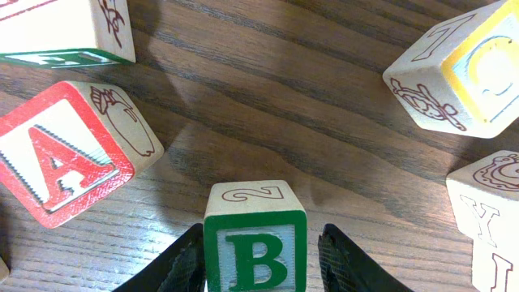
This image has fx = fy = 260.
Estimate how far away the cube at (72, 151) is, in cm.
6.4
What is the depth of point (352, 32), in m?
0.098
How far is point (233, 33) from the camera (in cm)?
9.4
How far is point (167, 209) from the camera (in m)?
0.103
